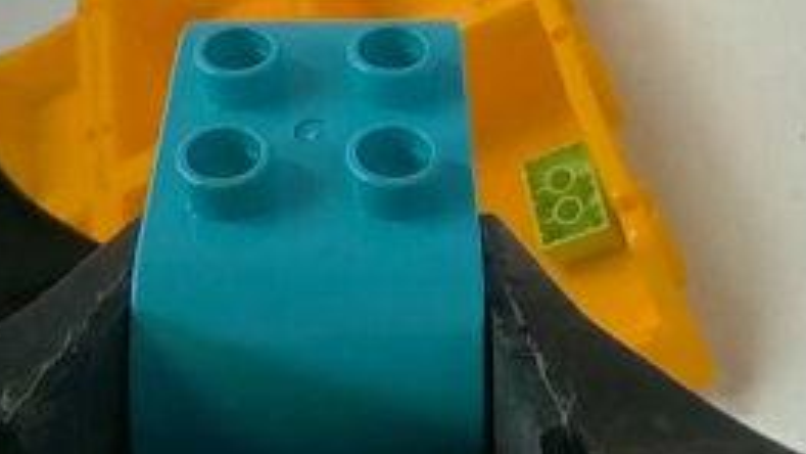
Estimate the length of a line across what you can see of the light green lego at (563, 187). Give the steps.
Physical size ~ 5.2 cm
Endpoints: (551, 150), (586, 255)
Size in the image = sqrt((586 - 551)**2 + (255 - 150)**2) = 111 px
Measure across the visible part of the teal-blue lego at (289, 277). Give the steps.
Physical size ~ 3.3 cm
Endpoints: (136, 277), (482, 277)
Size in the image = 482 - 136 = 346 px
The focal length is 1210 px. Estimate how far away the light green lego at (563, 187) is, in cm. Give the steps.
Depth = focal length * physical size / size in the image = 1210 * 5.2 / 111 = 56.7 cm
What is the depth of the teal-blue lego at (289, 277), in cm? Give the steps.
Depth = focal length * physical size / size in the image = 1210 * 3.3 / 346 = 11.5 cm
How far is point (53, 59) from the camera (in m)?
0.748
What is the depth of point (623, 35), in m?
0.586
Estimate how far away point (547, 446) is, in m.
0.079
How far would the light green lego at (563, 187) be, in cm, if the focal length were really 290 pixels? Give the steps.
Depth = focal length * physical size / size in the image = 290 * 5.2 / 111 = 13.6 cm
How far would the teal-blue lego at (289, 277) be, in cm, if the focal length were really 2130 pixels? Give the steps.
Depth = focal length * physical size / size in the image = 2130 * 3.3 / 346 = 20.3 cm
